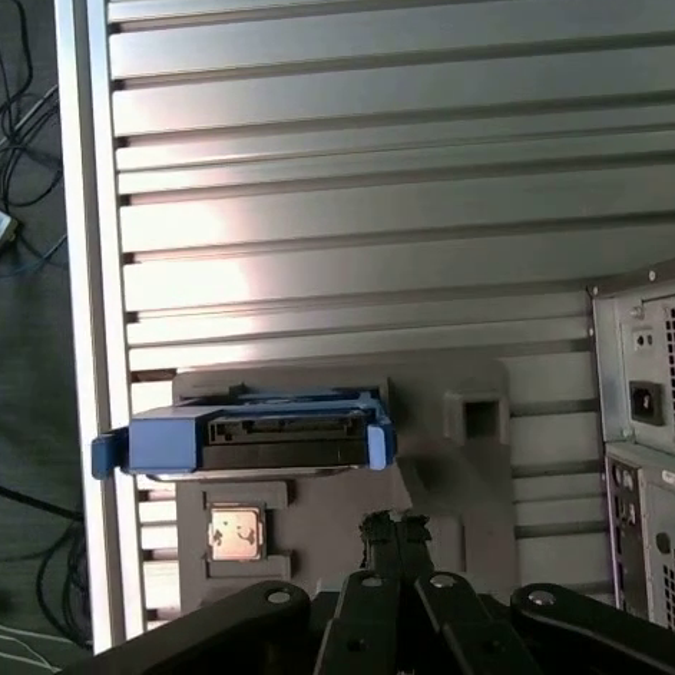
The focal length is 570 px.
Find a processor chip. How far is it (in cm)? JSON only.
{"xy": [235, 532], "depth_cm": 35.5}
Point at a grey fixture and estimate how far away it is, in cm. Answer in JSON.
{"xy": [466, 460], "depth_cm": 36.6}
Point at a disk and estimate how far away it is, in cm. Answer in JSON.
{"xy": [257, 433], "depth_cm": 22.0}
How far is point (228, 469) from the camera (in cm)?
22.0
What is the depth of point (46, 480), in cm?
122.8
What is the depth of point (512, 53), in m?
0.377
